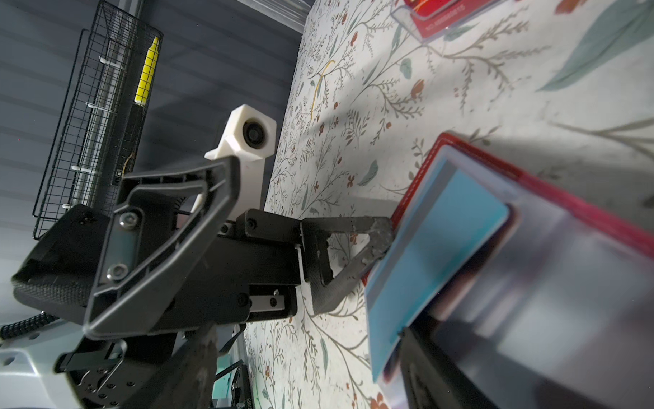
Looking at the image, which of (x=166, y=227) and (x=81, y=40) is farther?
(x=81, y=40)

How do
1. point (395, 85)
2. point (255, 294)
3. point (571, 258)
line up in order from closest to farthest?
point (571, 258), point (255, 294), point (395, 85)

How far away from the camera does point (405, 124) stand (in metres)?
0.172

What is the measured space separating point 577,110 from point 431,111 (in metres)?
0.070

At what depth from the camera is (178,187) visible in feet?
0.302

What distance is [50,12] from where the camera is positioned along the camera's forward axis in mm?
429

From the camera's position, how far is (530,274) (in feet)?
0.264

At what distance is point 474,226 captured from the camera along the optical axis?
0.296ft

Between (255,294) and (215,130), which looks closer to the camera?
(255,294)

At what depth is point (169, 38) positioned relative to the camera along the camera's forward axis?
1.706 ft

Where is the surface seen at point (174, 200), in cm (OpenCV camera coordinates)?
(-7.4, -0.2, 11.2)

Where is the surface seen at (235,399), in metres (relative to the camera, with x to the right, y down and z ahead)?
(-0.151, 0.297, 0.392)

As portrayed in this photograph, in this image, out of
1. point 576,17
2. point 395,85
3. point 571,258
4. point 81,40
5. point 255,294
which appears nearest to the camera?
point 571,258

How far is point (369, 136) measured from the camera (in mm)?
211

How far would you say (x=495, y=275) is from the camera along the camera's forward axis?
0.088 meters

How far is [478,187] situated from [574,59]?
0.056 meters

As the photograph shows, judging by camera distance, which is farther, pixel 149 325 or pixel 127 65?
pixel 127 65

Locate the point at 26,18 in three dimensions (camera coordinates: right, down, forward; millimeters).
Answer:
(-587, -340, 416)

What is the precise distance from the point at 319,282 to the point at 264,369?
0.245m

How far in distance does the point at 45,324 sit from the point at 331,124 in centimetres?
32.4

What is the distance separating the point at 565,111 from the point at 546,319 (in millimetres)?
69

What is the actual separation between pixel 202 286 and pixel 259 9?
0.700 meters

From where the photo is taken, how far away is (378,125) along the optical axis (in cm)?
20.3
